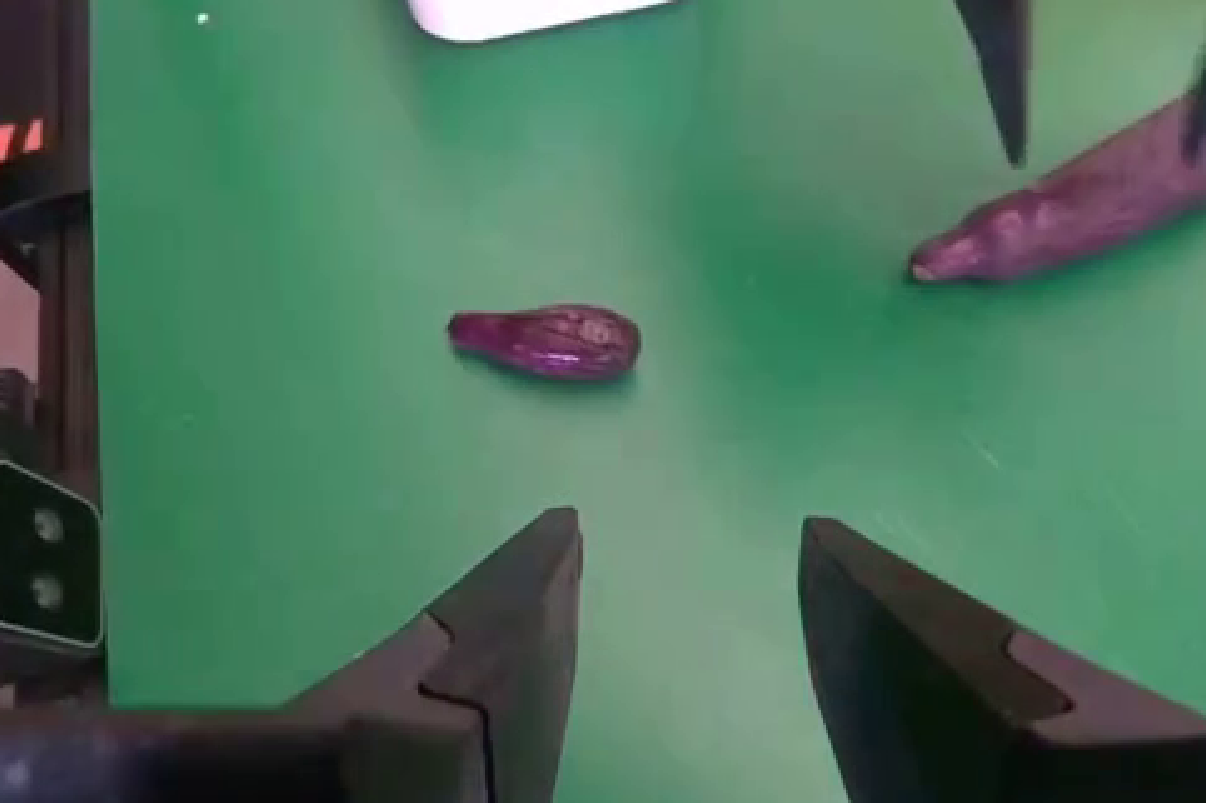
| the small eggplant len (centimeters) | 5.9 |
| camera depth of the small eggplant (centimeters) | 24.9 |
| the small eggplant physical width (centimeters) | 2.2 |
